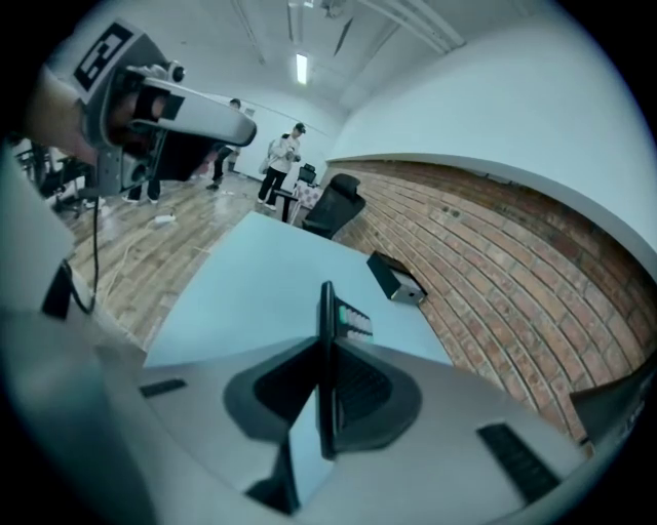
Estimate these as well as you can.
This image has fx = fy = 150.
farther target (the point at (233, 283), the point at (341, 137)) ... the point at (341, 137)
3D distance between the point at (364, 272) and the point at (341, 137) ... 143.6 inches
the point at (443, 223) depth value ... 24.6 inches
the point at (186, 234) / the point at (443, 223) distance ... 82.4 inches
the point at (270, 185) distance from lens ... 104.4 inches
